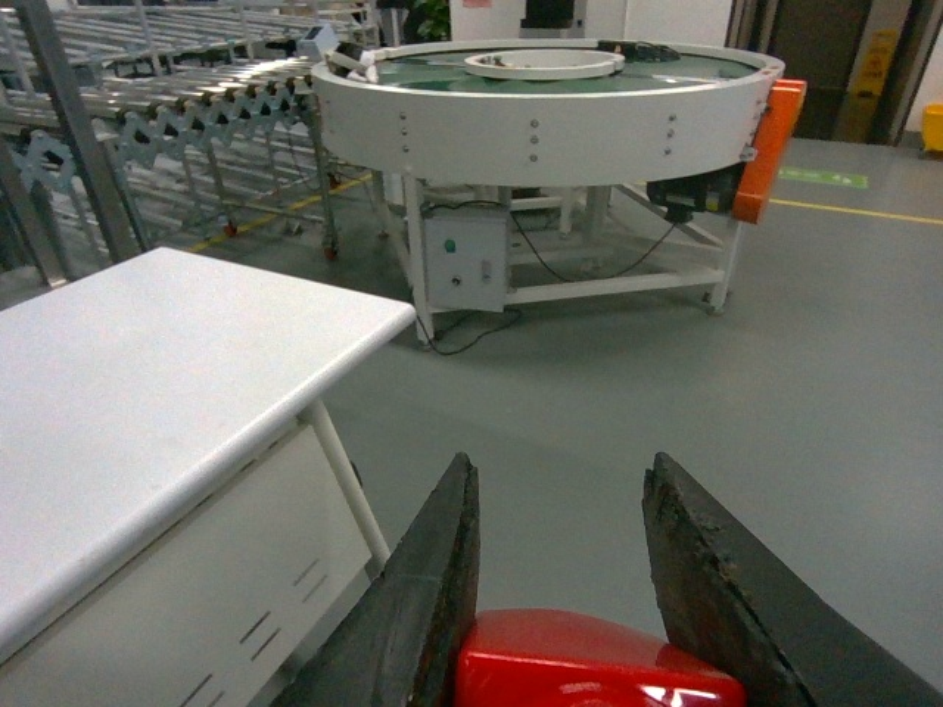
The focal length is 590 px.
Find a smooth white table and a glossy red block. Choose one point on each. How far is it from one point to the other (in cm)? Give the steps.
Smooth white table: pixel (134, 383), depth ≈ 61.5 cm
Glossy red block: pixel (597, 667), depth ≈ 6.4 cm
Difference across the image ≈ 37.4 cm
Depth difference = 61.5 - 6.4 = 55.1 cm
Straight-line distance = √(difference across the image² + depth difference²) = √(37.4² + 55.1²) = 66.6 cm
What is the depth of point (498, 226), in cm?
180.8
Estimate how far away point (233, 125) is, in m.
2.12
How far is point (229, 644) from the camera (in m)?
0.72
